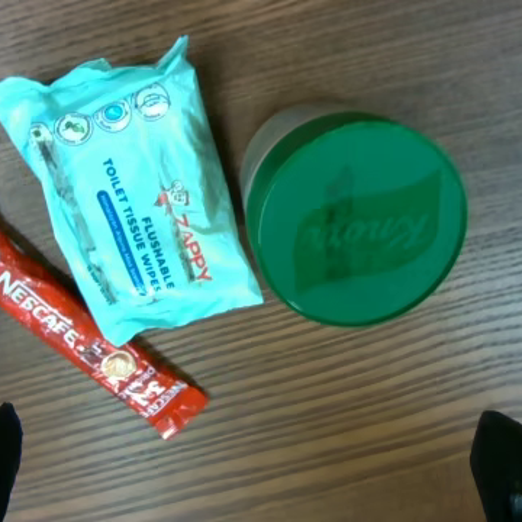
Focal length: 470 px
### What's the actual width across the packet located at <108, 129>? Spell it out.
Seventy-two millimetres.

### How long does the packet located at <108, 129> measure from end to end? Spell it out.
One hundred sixteen millimetres.

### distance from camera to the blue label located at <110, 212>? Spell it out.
One hundred ninety-five millimetres.

